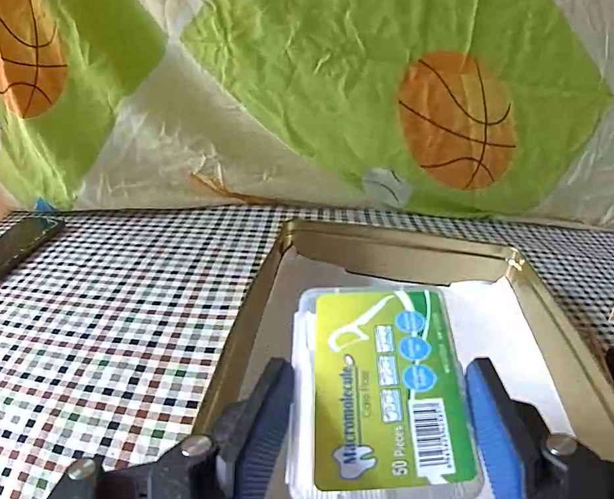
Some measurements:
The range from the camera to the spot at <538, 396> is 21 centimetres.
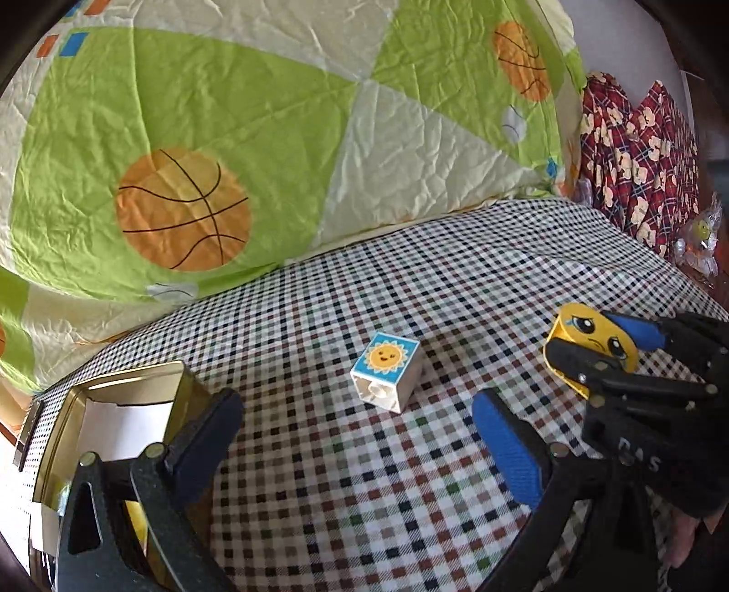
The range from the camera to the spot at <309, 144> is 26 centimetres.
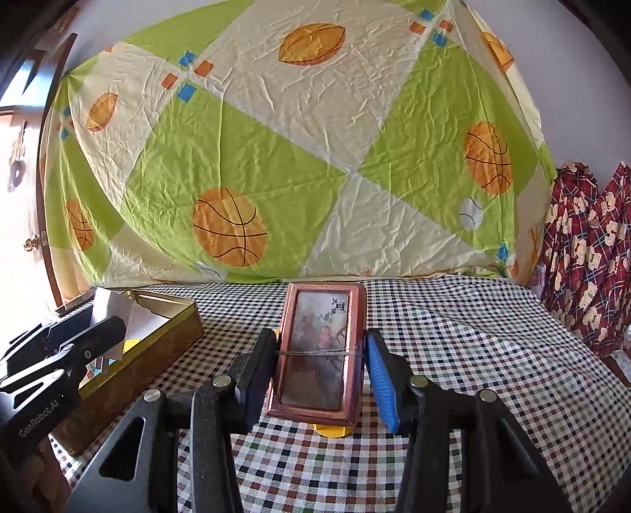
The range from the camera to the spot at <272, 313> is 38 centimetres.
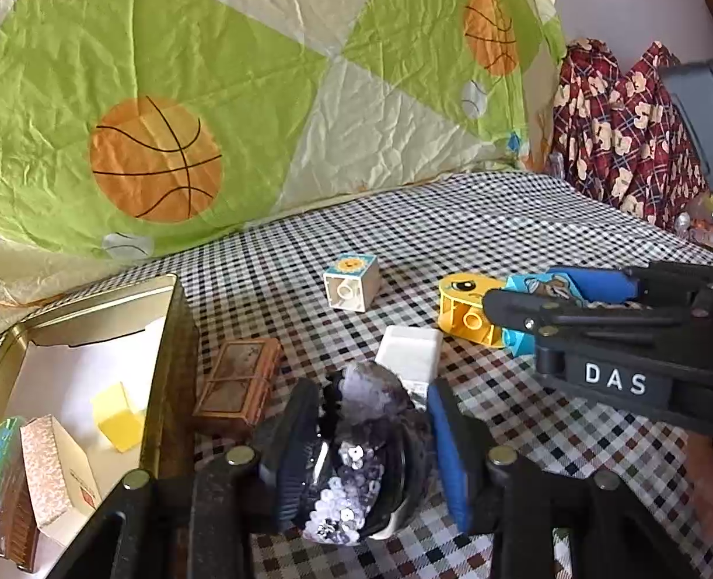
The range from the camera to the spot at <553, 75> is 60 centimetres.
